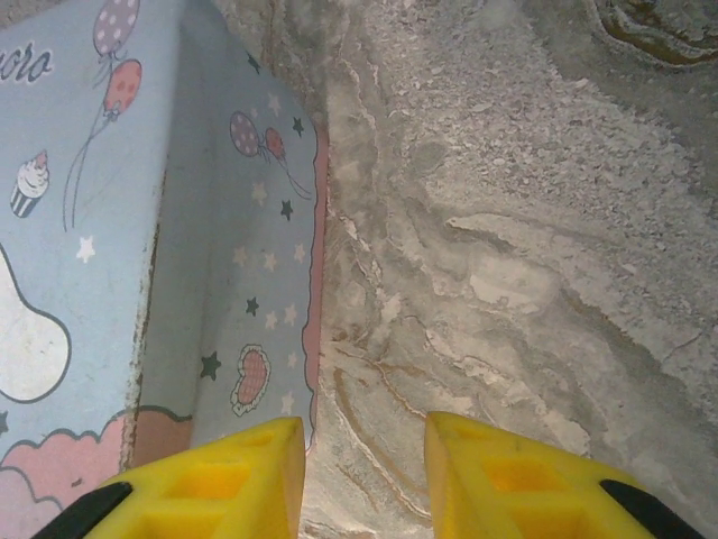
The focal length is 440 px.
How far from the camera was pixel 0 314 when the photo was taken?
0.308 ft

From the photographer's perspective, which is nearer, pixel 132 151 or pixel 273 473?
pixel 273 473

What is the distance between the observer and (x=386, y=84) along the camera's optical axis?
0.16m

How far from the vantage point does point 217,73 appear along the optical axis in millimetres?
105

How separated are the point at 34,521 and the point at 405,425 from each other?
0.09 meters

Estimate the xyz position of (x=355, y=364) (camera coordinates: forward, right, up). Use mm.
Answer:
(142, -2, -31)

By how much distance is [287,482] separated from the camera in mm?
77

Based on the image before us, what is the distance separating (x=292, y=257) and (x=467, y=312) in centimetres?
5.5

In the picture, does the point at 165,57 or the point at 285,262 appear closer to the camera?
the point at 165,57

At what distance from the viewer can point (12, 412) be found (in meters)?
0.09

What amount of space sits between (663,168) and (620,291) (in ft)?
0.12

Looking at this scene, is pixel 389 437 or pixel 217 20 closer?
pixel 217 20

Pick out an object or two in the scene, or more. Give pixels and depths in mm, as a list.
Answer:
- pastel tin [123,236]: 85 mm
- tabletop [527,236]: 129 mm

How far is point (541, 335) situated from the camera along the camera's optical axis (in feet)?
0.40

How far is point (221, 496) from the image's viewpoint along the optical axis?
2.87 inches

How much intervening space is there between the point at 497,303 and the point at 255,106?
3.49 inches

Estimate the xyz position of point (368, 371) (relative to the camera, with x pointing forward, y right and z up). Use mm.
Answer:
(140, 3, -32)

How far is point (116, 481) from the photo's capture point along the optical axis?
0.07 meters
